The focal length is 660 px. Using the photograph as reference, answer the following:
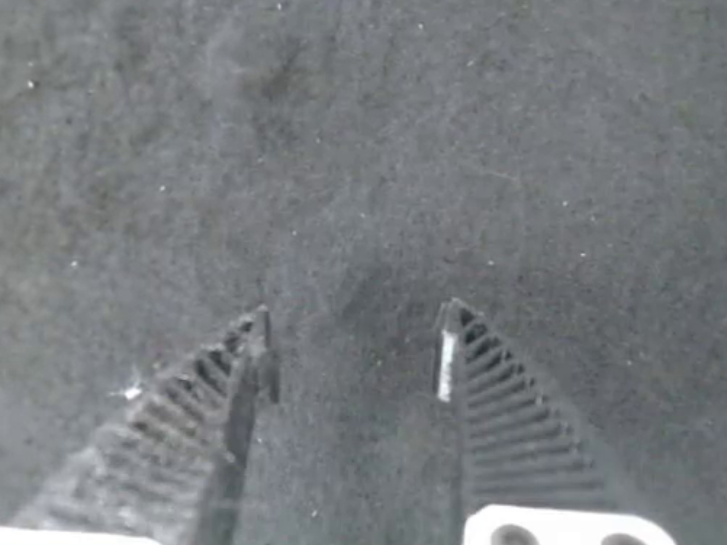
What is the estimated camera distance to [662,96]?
0.145 metres

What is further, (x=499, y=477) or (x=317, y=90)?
(x=317, y=90)

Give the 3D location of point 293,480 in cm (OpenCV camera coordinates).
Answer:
(-1.5, 4.6, 14.7)

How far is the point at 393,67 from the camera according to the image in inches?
5.70

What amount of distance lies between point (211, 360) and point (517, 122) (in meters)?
0.084

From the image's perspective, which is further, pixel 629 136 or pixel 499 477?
pixel 629 136

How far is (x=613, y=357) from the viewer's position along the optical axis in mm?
147

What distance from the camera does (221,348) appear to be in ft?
0.366

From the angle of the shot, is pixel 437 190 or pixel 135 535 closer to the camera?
pixel 135 535

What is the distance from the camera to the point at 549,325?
0.146m

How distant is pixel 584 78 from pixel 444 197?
0.040m

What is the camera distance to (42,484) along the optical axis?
0.147 meters

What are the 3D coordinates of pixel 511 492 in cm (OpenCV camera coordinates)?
(1.9, 2.8, 8.7)

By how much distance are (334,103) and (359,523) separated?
0.093 m

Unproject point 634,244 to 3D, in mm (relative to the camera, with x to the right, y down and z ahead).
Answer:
(59, -6, 146)

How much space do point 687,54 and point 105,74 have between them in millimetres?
128

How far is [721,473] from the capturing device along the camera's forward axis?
0.484 ft

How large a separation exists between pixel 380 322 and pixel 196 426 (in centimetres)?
5.9

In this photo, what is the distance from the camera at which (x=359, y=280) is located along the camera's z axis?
0.478ft

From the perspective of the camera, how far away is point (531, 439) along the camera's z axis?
9.5cm

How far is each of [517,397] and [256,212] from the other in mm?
71
